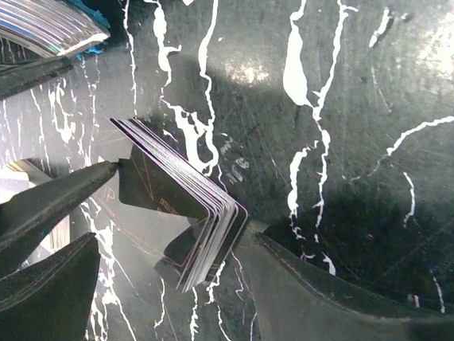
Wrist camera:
How far past the fingertips, in the pointing direction, is the cards located at (173,187)? Answer: approx. 0.9 inches
